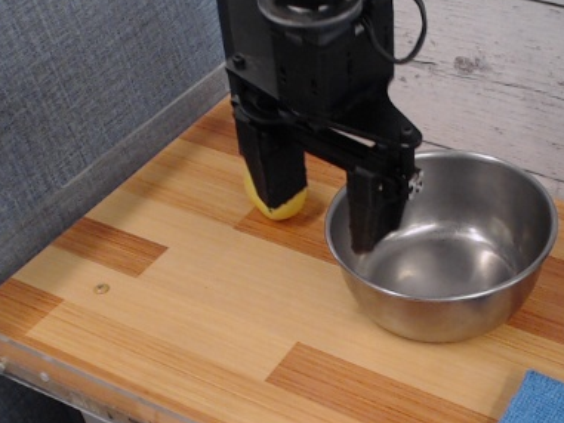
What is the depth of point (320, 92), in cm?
35.6
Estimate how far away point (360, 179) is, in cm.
36.8
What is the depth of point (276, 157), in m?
0.414
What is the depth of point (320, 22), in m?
0.332
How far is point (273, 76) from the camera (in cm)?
38.6
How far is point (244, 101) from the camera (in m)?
0.398
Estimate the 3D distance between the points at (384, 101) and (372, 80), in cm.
1.2
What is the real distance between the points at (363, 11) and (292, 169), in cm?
9.9
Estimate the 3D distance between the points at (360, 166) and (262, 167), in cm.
6.4
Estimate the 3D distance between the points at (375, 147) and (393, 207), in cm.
4.1
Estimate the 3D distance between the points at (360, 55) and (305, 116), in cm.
3.3
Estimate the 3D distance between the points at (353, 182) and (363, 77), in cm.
4.4
